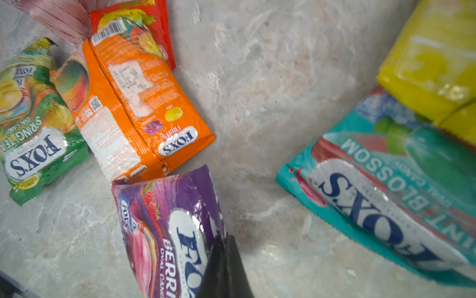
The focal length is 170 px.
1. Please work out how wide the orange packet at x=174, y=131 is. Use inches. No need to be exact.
2 inches
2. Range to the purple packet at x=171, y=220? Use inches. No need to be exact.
4 inches
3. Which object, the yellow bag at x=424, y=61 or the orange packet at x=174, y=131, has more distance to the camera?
the orange packet
